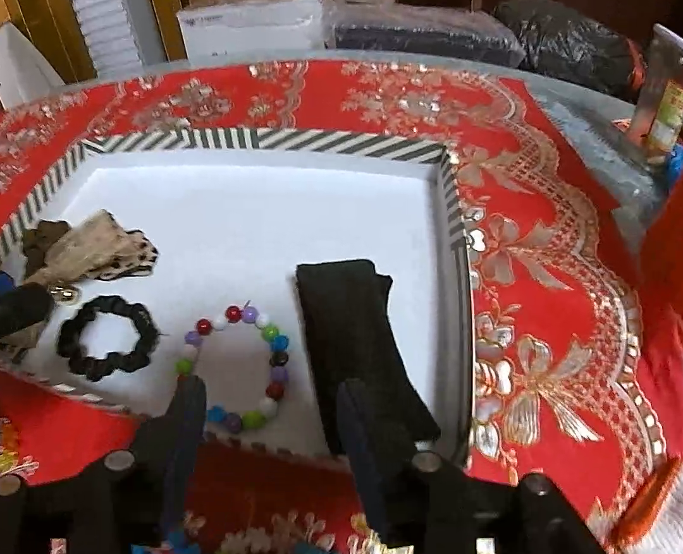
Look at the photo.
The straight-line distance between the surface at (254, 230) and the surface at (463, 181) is 17cm.
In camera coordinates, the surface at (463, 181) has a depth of 31cm.
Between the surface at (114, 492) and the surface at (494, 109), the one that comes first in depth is the surface at (114, 492).
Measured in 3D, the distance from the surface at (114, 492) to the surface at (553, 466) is 20cm.
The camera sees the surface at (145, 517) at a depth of 6cm.
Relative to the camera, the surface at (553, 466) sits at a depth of 17cm.
